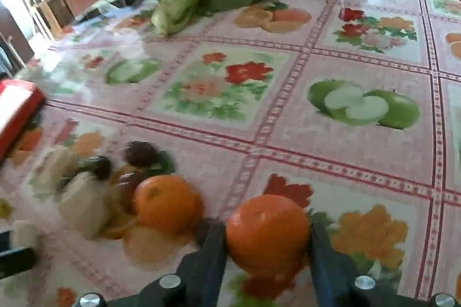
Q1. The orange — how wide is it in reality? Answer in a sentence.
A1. It measures about 3.2 centimeters.

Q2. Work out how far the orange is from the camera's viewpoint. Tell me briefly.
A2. Roughly 9.8 centimeters.

